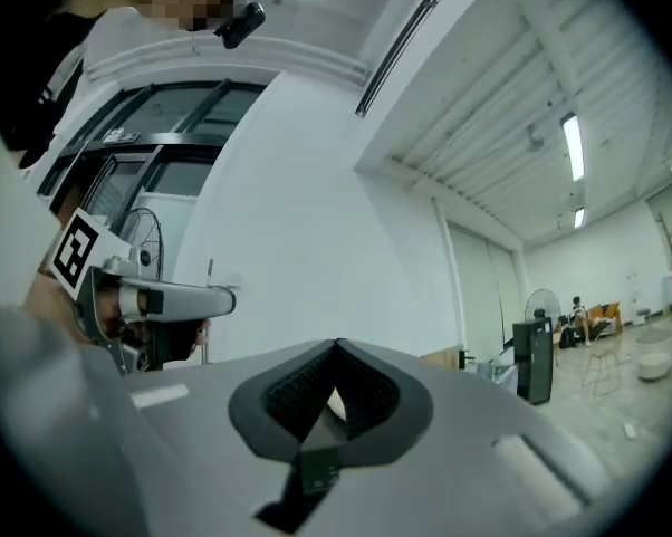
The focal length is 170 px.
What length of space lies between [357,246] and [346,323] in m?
0.557

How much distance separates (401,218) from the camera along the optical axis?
1.514m

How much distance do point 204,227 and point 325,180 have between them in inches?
38.26

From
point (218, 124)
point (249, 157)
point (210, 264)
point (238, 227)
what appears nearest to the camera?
point (210, 264)

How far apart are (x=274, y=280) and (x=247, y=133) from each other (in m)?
1.366

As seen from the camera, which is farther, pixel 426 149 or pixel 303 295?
pixel 426 149

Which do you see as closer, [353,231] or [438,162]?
[353,231]

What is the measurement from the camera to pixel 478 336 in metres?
1.808

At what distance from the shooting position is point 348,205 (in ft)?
4.318

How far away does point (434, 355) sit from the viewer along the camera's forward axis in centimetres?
121.6

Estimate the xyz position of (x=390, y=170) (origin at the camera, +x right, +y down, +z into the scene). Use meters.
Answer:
(0.560, -1.013, 1.543)

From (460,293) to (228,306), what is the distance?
77.60 inches

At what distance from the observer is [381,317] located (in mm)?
1161

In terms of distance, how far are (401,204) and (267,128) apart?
1.514 m

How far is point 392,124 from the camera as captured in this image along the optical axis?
1.005 m

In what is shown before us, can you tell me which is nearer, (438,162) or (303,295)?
(303,295)

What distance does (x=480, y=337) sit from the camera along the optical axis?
1823 mm

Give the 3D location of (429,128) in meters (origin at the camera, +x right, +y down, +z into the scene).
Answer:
(0.883, -1.311, 1.181)

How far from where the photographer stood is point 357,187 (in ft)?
4.647

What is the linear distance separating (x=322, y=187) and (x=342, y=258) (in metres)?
0.616

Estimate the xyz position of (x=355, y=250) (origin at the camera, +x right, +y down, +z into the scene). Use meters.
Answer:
(0.143, -0.131, 1.225)

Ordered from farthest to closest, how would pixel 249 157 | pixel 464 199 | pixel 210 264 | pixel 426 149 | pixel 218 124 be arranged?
pixel 218 124 → pixel 464 199 → pixel 426 149 → pixel 249 157 → pixel 210 264

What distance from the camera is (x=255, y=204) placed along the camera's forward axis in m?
1.041
